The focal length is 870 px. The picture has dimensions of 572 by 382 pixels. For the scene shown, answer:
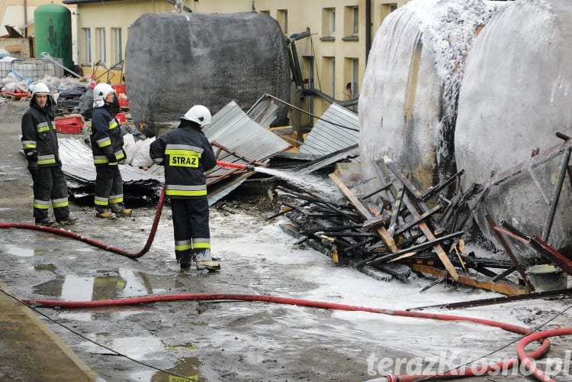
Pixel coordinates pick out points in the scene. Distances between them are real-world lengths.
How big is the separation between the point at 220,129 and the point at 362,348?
8.20 meters

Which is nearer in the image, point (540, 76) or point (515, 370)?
point (515, 370)

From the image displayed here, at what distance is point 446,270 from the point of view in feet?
27.6

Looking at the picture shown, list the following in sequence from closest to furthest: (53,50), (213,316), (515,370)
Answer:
(515,370) → (213,316) → (53,50)

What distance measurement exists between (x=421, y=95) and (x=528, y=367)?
16.4ft

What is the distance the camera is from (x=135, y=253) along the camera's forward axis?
32.0 feet

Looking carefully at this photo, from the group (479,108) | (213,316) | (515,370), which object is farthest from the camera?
(479,108)

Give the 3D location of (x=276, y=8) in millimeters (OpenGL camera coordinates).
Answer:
(-212, 4038, -19297)

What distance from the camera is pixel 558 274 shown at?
25.2 ft

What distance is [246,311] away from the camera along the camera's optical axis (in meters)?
7.41

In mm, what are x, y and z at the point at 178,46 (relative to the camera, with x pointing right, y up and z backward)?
(-2076, 2800, -16844)

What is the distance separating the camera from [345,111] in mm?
13727

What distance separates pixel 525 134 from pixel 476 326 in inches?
79.0

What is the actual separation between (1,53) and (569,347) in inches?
1148

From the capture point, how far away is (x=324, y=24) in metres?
17.7

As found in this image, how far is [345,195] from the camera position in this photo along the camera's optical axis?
9.98 meters

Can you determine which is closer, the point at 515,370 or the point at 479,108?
the point at 515,370

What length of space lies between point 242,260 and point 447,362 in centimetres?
401

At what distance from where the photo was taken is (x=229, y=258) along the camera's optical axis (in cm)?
970

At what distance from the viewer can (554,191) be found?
753 cm

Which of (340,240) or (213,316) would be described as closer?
(213,316)

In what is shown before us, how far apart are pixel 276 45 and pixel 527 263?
1034 cm

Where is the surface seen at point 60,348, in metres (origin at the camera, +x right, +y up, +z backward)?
(-1.37, -0.96, -5.30)
